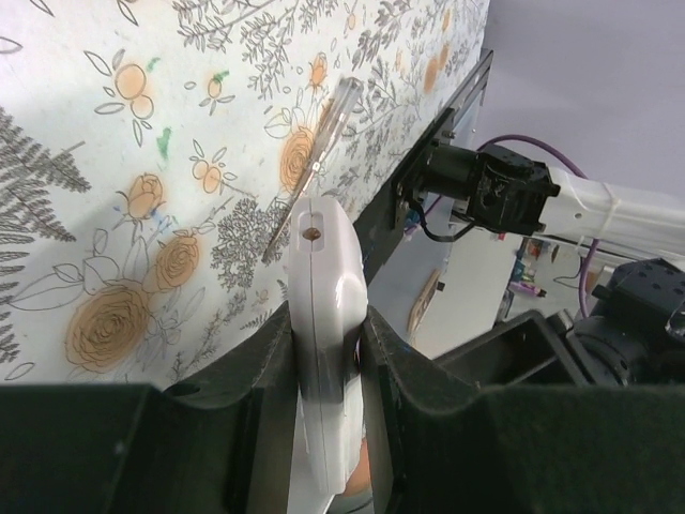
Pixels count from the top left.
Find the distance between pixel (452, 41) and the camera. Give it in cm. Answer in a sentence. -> The distance from the camera to pixel (452, 41) is 47.6 centimetres.
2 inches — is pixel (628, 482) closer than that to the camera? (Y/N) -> Y
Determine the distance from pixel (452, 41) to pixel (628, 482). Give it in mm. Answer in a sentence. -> The distance separating pixel (452, 41) and pixel (628, 482) is roughly 533 millimetres.
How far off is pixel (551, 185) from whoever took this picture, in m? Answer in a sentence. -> The depth of pixel (551, 185) is 0.438 metres.
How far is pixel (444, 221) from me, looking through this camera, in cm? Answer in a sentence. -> From the viewpoint of this photo, pixel (444, 221) is 81.2 centimetres away.
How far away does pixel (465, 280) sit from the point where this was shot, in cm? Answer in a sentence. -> The range from the camera to pixel (465, 280) is 303.5 centimetres.
